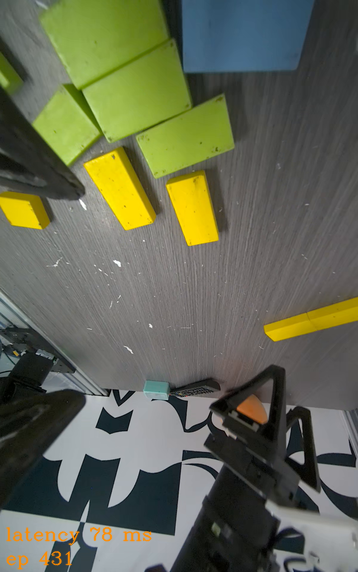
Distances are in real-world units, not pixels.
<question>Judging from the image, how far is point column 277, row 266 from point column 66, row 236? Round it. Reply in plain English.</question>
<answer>Looks like 23cm.</answer>
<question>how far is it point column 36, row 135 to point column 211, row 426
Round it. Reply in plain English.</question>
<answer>Roughly 73cm.</answer>
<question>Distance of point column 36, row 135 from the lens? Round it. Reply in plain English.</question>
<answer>I'd estimate 7cm.</answer>
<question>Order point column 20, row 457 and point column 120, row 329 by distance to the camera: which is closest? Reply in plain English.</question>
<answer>Point column 20, row 457 is in front.</answer>
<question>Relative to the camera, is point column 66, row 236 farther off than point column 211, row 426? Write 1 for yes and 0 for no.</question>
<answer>0</answer>
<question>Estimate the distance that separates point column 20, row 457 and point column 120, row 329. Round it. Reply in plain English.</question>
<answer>Around 31cm, point to point.</answer>
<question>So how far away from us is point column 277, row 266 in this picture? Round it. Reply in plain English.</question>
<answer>It's about 23cm away.</answer>
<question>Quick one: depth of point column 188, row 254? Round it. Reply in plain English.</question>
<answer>About 23cm from the camera.</answer>
